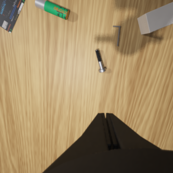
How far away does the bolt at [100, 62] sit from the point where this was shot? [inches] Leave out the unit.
12.0

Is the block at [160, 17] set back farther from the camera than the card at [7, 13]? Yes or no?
no

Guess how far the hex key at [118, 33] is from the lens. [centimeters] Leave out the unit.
29.1

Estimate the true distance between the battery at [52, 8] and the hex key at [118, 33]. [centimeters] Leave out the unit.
15.5

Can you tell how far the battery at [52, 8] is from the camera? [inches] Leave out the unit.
10.5

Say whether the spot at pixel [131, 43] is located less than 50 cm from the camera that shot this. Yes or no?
yes

